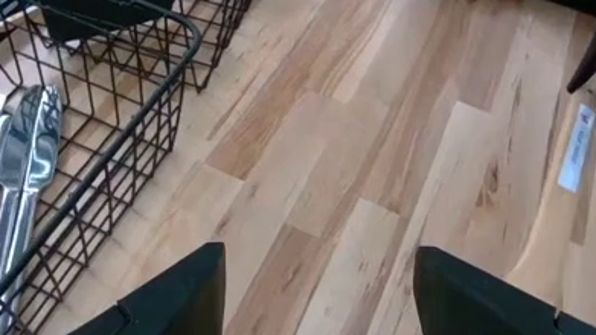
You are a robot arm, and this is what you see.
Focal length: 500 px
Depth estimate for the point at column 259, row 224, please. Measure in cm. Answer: 37.9
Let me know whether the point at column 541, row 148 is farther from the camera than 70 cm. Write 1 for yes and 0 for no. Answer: 0
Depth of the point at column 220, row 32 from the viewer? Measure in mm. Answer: 449
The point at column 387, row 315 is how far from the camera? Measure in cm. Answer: 34.8
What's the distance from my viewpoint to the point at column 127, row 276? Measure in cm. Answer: 34.4
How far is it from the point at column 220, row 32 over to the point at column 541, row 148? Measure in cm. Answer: 30.8
